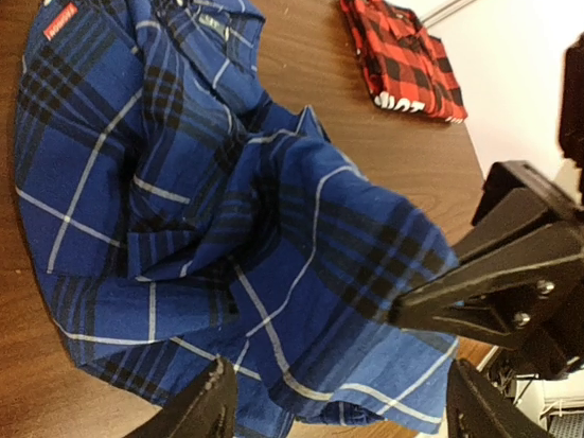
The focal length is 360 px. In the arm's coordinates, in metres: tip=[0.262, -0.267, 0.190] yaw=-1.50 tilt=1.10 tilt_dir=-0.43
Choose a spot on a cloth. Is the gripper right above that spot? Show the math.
Cloth: pixel (197, 220)
Where the gripper would land: (165, 356)
Offset right in the image ≈ -0.008 m (measured in the arm's xy plane; from this camera angle, the point appears right of the landing spot)
Offset up in the image ≈ 0.083 m
Image right, in the arm's axes = (cos(yaw), sin(yaw)) = (cos(-1.50), sin(-1.50)) = (0.071, -0.997)
Image up, in the arm's axes = (-sin(yaw), cos(yaw)) = (0.997, 0.071)
Move = offset right × image right + offset up × image up = -0.008 × (0.071, -0.997) + 0.083 × (0.997, 0.071) = (0.082, 0.014) m
Goal = tip + move = (0.262, -0.267) + (0.082, 0.014) = (0.344, -0.253) m
Length of the move = √(0.082² + 0.014²) = 0.083 m
Lined up (within 0.02 m)? 0.083 ≥ 0.02, so no
